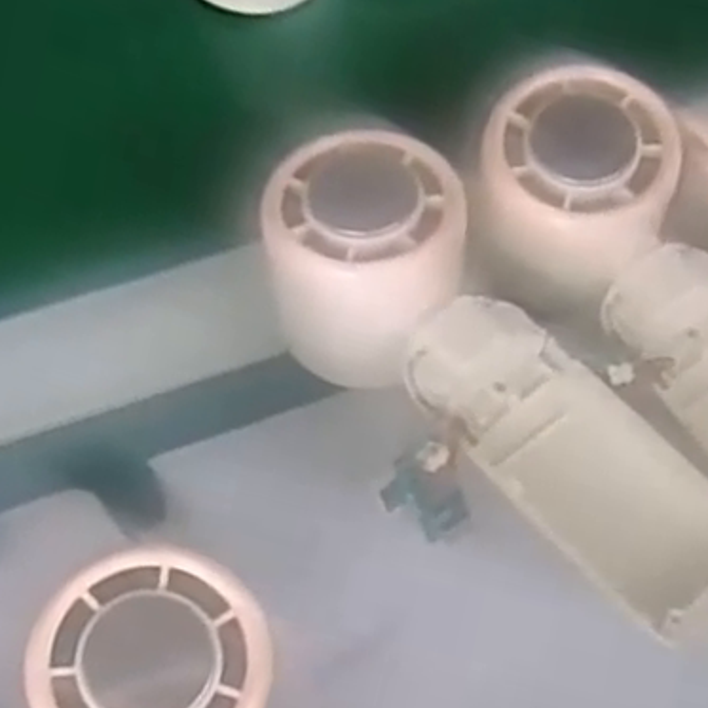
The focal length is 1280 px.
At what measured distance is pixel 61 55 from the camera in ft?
2.412

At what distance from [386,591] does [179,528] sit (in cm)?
6.1

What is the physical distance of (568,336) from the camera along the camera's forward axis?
1.295 feet

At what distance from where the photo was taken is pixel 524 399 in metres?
0.351

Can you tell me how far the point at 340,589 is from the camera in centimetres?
35.9

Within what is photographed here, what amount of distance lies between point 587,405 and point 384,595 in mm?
78

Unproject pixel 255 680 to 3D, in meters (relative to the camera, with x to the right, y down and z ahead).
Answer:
(-0.023, 0.077, 0.298)

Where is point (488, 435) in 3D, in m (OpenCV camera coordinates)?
(0.037, 0.022, 0.346)

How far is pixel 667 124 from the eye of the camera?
1.191ft

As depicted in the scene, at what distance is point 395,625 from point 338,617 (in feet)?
0.053

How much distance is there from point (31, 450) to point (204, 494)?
63 millimetres

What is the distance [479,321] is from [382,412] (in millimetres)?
46

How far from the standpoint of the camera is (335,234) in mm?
347

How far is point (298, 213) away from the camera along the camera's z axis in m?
0.354

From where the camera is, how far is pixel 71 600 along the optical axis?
0.981ft

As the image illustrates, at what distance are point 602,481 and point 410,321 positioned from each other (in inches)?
2.72

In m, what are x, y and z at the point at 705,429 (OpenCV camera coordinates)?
(0.098, 0.021, 0.352)

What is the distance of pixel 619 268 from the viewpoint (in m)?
0.366
